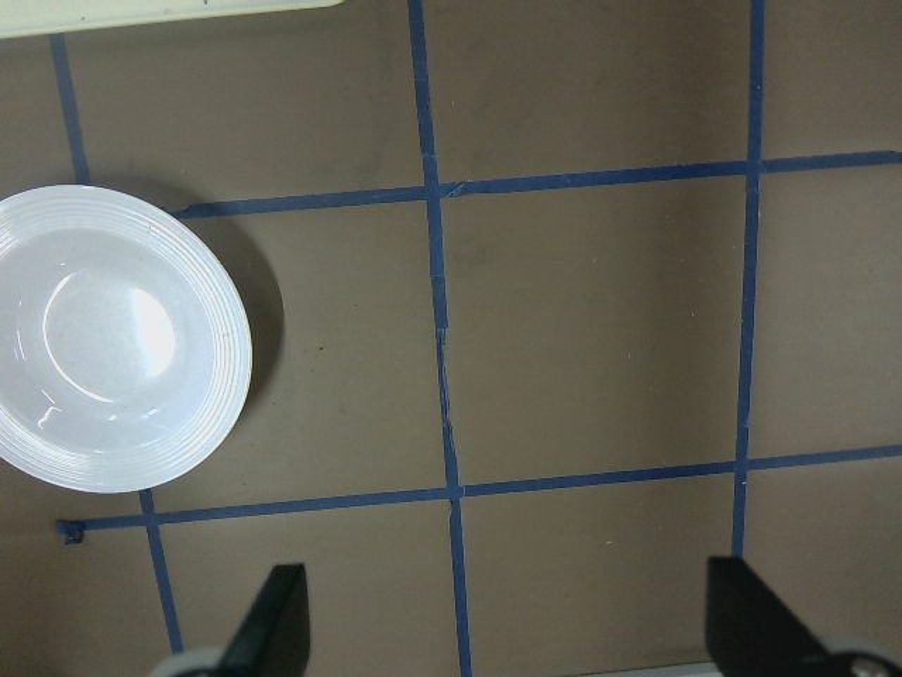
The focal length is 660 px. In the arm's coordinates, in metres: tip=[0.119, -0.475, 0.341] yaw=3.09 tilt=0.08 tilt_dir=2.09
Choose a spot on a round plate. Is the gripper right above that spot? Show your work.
Round plate: pixel (127, 334)
Going straight down, the gripper lands at: (450, 333)
Offset right in the image ≈ -0.238 m
Offset up in the image ≈ 0.008 m
Image right, in the arm's axes = (cos(yaw), sin(yaw)) = (cos(3.09), sin(3.09)) = (-0.999, 0.052)
Image up, in the arm's axes = (-sin(yaw), cos(yaw)) = (-0.052, -0.999)
Move = offset right × image right + offset up × image up = -0.238 × (-0.999, 0.052) + 0.008 × (-0.052, -0.999) = (0.237, -0.020) m
Target = tip + move = (0.119, -0.475) + (0.237, -0.020) = (0.356, -0.495) m
Distance to move = √(0.237² + (-0.020)²) = 0.238 m
Lined up (within 0.02 m)? 0.238 ≥ 0.02, so no
